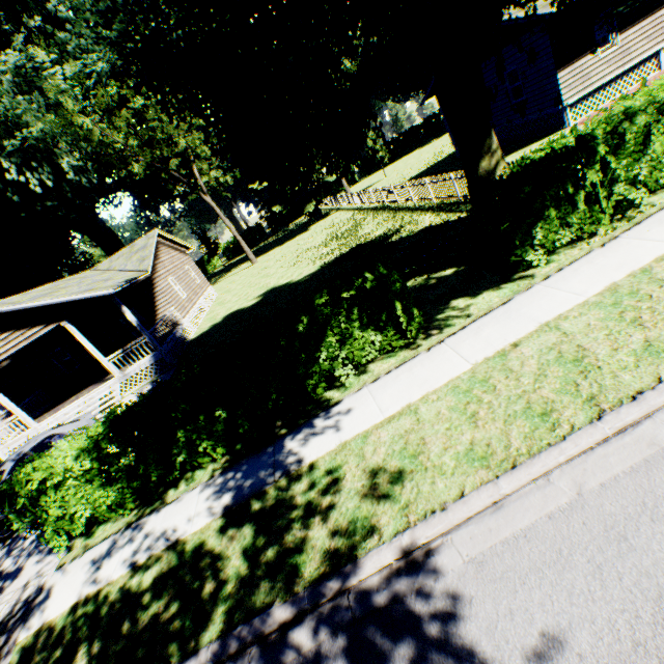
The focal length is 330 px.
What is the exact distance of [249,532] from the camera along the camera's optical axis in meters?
5.18

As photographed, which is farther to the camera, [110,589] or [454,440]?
[110,589]

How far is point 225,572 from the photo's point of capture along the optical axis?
4797mm

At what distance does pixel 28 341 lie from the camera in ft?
50.2

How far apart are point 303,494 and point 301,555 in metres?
0.95

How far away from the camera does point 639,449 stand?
3527 mm

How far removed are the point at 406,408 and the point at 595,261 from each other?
4.62 meters

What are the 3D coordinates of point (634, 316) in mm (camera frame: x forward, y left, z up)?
(4812, -4384, 218)

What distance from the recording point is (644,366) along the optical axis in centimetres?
412

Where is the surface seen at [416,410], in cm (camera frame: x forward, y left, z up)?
(550, -140, -130)

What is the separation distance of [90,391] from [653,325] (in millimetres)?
21517

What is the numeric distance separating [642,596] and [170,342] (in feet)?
62.3

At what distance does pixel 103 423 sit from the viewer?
24.4 ft

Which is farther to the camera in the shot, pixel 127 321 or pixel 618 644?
pixel 127 321

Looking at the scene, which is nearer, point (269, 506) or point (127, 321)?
point (269, 506)

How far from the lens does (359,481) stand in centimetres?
490

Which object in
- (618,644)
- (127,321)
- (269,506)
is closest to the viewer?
(618,644)

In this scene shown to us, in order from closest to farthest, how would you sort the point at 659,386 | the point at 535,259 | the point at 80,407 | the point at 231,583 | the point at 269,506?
the point at 659,386
the point at 231,583
the point at 269,506
the point at 535,259
the point at 80,407

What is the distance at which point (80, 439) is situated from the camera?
7406 mm

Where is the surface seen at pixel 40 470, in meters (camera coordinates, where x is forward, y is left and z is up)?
(6.94, 6.08, -2.89)

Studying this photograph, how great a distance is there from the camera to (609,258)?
6.18m

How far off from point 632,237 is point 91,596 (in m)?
11.9

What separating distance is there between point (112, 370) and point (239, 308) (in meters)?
7.38
